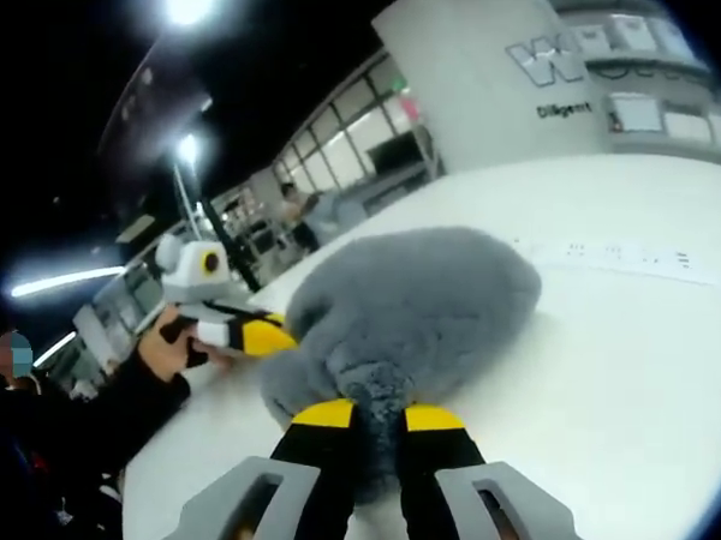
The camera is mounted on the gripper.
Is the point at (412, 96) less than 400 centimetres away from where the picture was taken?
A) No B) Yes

B

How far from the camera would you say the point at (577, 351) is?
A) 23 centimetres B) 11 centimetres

B

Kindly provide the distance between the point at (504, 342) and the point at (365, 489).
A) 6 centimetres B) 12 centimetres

B

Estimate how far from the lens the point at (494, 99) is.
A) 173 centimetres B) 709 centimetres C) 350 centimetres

A

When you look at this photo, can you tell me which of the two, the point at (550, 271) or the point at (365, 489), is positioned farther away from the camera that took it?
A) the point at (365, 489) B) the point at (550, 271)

B

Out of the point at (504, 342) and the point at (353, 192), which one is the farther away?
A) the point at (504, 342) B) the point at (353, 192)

B

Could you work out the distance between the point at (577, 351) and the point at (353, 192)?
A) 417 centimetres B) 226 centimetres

B

